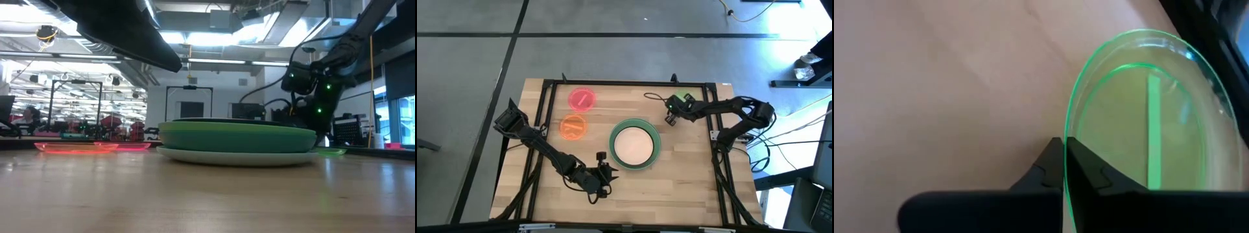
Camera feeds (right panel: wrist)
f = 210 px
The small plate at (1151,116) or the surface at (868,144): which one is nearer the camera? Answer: The surface at (868,144) is closer.
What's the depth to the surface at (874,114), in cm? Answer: Approximately 8.3cm.
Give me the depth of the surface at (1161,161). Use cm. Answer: I'd estimate 14.3cm.
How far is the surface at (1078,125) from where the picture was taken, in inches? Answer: Approximately 4.7in.
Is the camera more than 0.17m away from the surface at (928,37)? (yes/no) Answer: No
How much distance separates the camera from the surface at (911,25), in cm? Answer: About 9.2cm.
